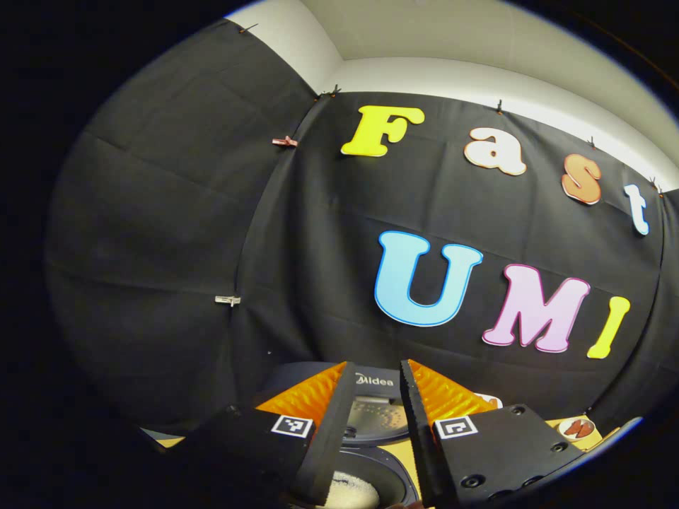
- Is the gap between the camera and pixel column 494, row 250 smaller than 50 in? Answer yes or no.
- yes
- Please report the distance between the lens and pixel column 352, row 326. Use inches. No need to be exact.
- 28 in
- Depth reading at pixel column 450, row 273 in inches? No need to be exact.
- 25 in
